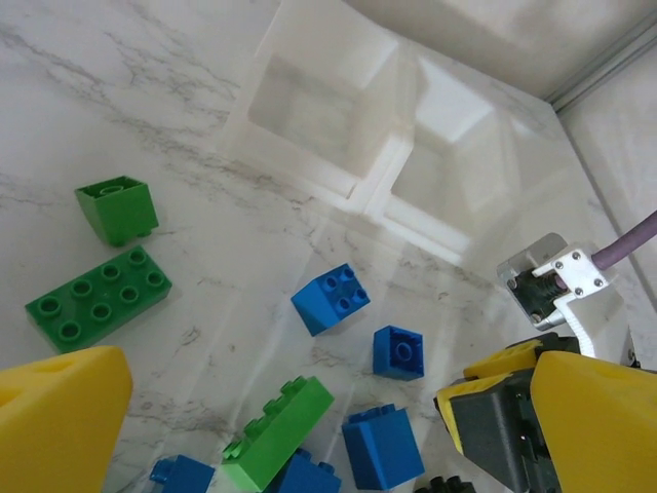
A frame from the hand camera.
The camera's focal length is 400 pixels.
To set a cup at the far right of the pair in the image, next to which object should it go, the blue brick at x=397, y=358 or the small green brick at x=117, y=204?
the blue brick
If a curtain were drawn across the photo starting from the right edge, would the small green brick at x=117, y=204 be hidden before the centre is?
no
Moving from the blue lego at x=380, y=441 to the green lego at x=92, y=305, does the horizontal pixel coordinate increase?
no
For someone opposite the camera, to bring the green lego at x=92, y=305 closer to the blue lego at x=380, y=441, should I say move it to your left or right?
left
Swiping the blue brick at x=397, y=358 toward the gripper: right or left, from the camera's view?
left
